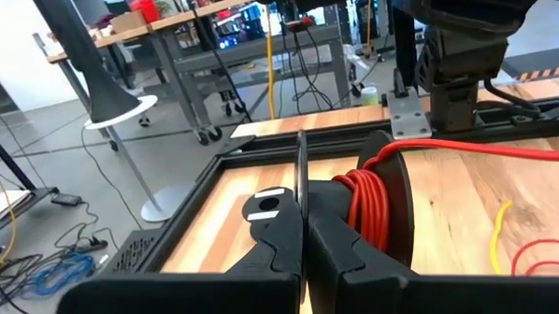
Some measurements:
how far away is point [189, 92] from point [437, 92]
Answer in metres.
I get 2.233 metres.
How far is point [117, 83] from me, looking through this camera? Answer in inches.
Depth: 61.4 inches.
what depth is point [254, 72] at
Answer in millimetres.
I'd estimate 2410 millimetres.
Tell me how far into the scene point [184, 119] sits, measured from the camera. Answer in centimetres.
The camera is 325.0 centimetres from point [184, 119].
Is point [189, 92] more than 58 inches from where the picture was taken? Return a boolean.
True
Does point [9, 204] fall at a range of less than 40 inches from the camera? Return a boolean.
False
